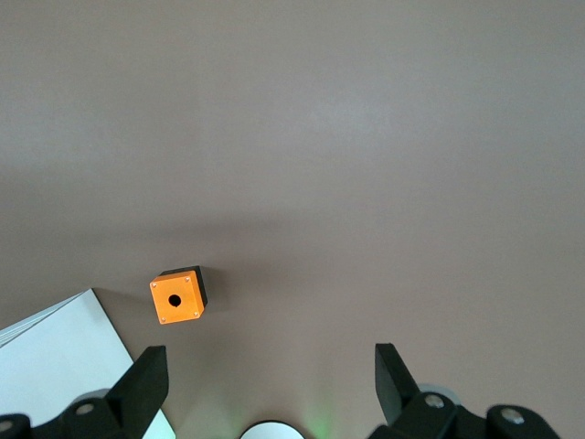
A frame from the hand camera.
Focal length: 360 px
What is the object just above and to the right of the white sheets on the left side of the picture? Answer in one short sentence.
It is a small orange and black block with a dark round hole in its face.
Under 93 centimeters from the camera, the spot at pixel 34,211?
Yes
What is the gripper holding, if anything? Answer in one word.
Nothing
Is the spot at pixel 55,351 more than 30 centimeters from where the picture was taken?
Yes
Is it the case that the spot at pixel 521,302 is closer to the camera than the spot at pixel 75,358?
No
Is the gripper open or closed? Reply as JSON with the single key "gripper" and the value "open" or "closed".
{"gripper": "open"}
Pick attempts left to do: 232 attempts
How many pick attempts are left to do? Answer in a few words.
232 attempts
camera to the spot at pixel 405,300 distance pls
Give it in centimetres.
In camera coordinates, the spot at pixel 405,300 has a depth of 67.3 centimeters.
